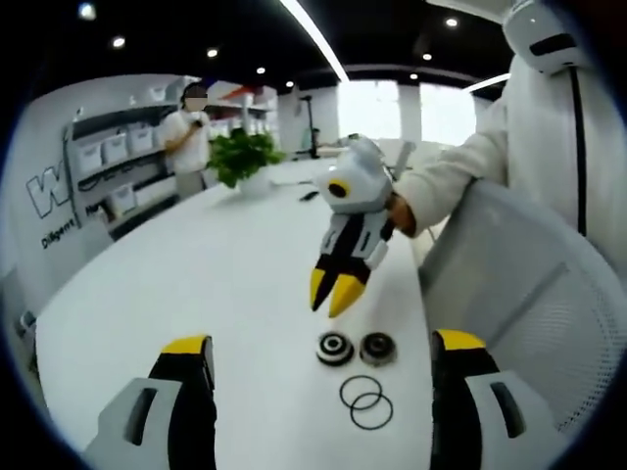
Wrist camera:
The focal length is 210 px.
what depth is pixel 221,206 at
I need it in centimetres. ~83.2cm
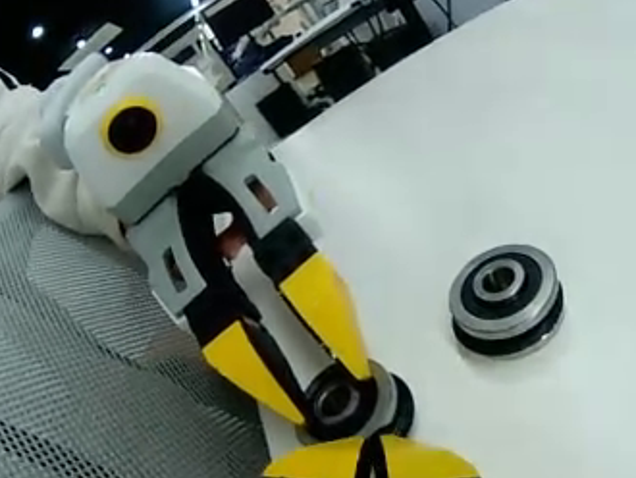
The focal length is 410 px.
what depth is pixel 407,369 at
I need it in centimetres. ~15.6cm
